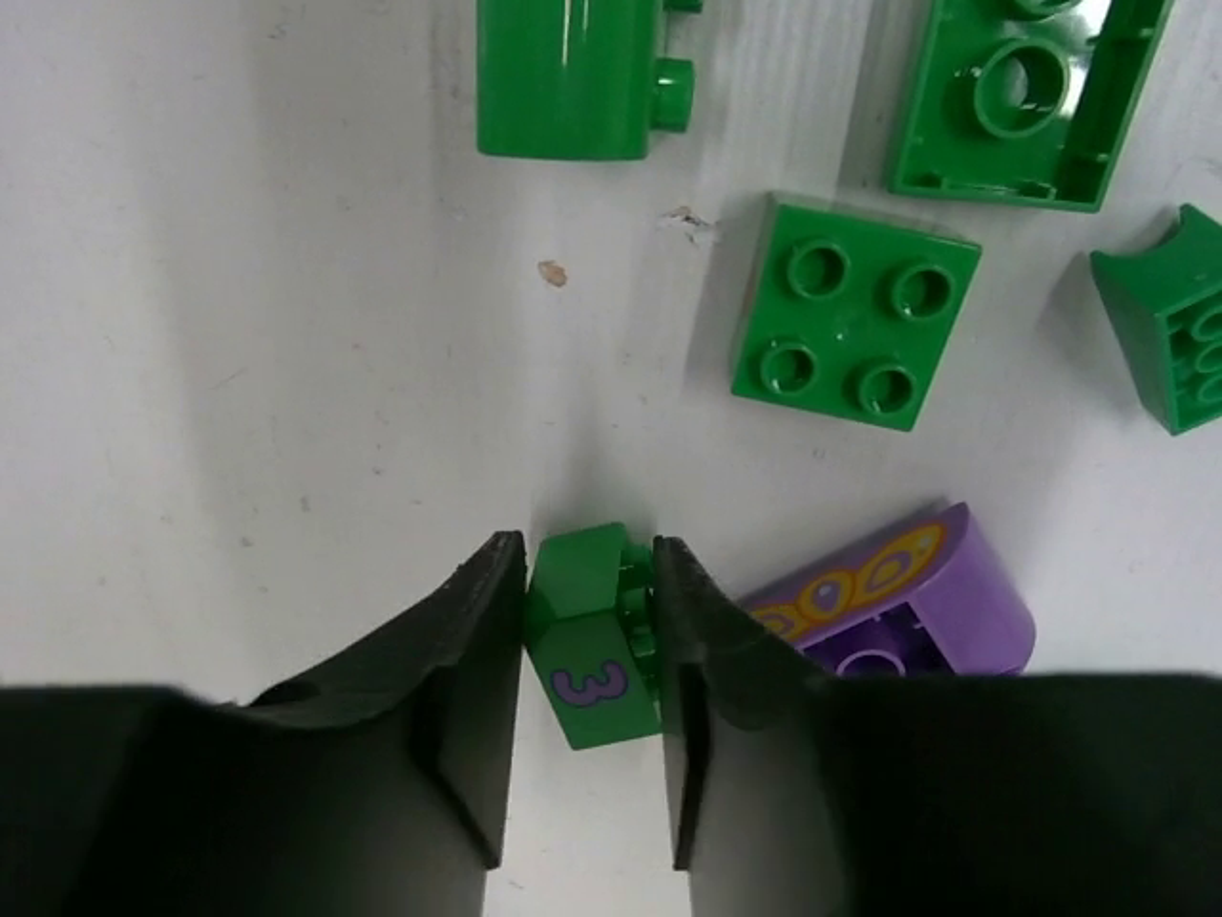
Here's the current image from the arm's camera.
Width of the green lego seen at 854,297 please. In centimetres, please.
Answer: The green lego seen at 854,297 has a width of 3.1 cm.
Distance from camera: which is greater, the green lego seen at 854,297 or the small green brick seen at 592,648?
Answer: Given the green lego seen at 854,297 and the small green brick seen at 592,648, the farther one from the lens is the small green brick.
